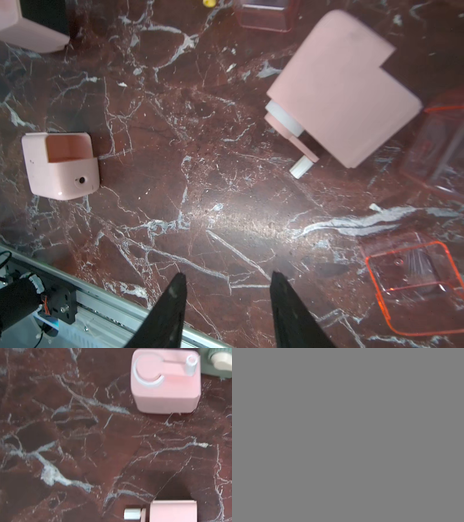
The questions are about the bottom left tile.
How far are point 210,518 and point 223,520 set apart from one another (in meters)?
0.017

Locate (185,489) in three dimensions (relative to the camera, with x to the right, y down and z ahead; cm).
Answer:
(9.0, 6.7, 25.6)

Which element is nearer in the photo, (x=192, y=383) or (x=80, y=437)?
(x=192, y=383)

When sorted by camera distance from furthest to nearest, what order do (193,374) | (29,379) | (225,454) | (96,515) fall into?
1. (29,379)
2. (96,515)
3. (225,454)
4. (193,374)

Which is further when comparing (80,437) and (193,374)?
(80,437)

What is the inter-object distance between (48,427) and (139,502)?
0.503 feet

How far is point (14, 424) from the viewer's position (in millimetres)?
326

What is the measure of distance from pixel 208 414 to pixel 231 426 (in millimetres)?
36

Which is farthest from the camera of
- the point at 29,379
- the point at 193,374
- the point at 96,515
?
the point at 29,379

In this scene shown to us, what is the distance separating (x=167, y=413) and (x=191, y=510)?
124 millimetres

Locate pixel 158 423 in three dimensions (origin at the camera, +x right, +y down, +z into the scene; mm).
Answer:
(60, -15, 280)

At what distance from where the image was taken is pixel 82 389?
12.40 inches

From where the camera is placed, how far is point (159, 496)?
262 mm

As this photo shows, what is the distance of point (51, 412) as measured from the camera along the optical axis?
12.53 inches

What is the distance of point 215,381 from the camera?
27.1 cm

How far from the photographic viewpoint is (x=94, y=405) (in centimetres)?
30.6

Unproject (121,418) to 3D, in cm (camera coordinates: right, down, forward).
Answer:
(1.1, -2.1, 29.4)

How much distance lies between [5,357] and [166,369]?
0.242m

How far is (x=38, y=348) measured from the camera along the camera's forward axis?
34.2 centimetres

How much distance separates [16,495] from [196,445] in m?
0.234

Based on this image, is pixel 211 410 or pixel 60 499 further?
pixel 60 499

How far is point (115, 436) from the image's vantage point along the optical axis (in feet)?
0.955

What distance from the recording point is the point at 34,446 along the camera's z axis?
314mm
